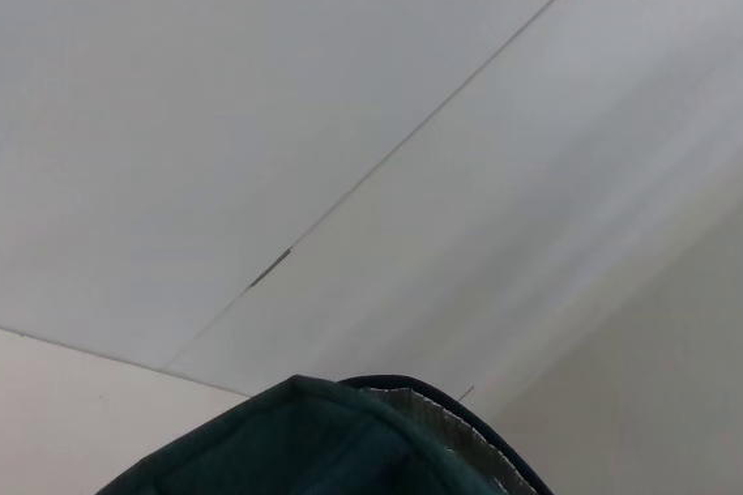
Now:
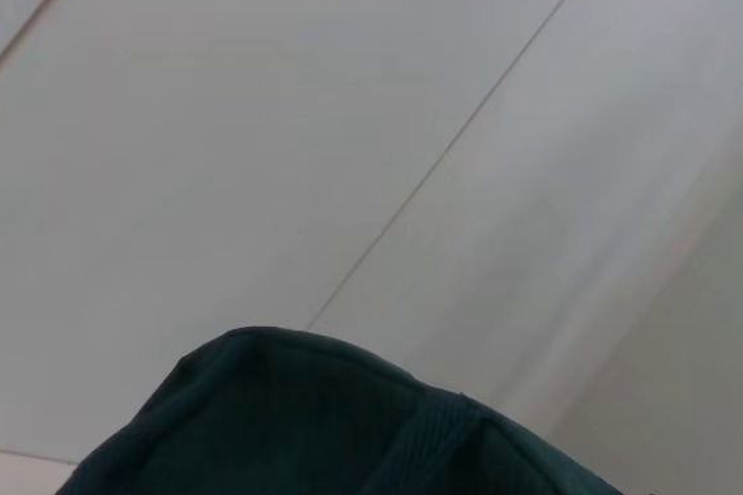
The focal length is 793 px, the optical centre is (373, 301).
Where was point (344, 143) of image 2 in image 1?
[381, 15]
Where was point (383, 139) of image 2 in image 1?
[428, 19]
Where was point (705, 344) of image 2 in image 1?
[725, 307]
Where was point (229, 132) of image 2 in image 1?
out of view
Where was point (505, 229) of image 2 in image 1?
[547, 152]
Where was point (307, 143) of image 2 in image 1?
[337, 7]
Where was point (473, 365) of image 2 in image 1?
[482, 293]
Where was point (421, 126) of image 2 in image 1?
[476, 12]
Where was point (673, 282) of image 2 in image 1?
[705, 238]
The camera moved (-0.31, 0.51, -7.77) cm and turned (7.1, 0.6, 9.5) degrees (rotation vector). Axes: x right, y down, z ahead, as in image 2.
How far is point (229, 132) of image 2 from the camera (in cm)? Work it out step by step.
Match in image 1: out of view, so can't triangulate
Estimated depth ≈ 49.6 cm
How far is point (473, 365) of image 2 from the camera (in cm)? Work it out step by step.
Match in image 1: (482, 293)
Lens distortion: small
With the camera's turn undone = (482, 293) rotated by (-7.1, -0.6, -9.5) degrees = (479, 374)
Parallax in y = 374 - 365 = 9 px, too small to triangulate
Estimated depth ≈ 106.2 cm
